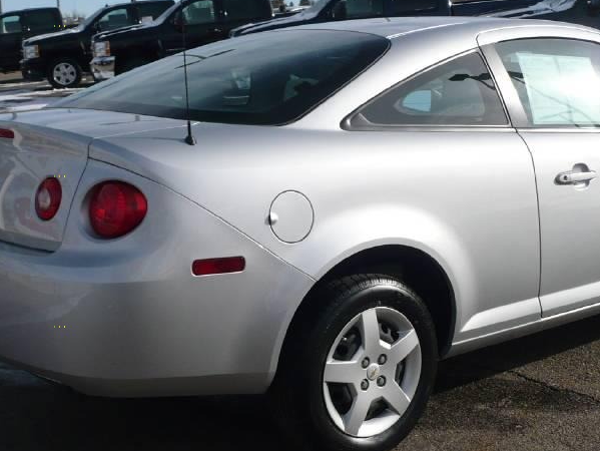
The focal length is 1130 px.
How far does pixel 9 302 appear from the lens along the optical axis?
3.63 m

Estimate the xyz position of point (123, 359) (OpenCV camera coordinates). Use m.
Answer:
(-0.53, 0.40, 3.44)

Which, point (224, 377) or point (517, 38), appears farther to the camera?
point (517, 38)

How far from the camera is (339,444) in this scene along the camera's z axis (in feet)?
12.3

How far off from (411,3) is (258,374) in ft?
54.0

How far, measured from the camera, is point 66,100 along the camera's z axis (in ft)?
15.8

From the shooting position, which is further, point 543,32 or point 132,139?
point 543,32

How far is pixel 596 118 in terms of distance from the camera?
4.71 m

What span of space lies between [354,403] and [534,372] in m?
1.27

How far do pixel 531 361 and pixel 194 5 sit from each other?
743 inches

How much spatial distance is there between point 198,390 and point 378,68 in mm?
1346

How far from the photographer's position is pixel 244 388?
362 centimetres

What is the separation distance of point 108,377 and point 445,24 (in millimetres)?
2028

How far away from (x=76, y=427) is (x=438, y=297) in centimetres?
143

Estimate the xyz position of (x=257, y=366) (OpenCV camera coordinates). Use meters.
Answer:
(-0.13, 0.44, 3.58)

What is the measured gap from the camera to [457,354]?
419 cm

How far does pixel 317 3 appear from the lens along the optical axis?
19714 mm

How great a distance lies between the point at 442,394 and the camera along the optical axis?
14.9ft

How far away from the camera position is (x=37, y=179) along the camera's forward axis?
371cm

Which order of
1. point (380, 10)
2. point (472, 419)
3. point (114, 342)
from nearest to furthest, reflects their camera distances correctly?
1. point (114, 342)
2. point (472, 419)
3. point (380, 10)

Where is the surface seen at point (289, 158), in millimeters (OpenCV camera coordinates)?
(-32, -215, 3664)

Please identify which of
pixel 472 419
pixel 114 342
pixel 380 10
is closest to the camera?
pixel 114 342

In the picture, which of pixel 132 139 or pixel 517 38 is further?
pixel 517 38
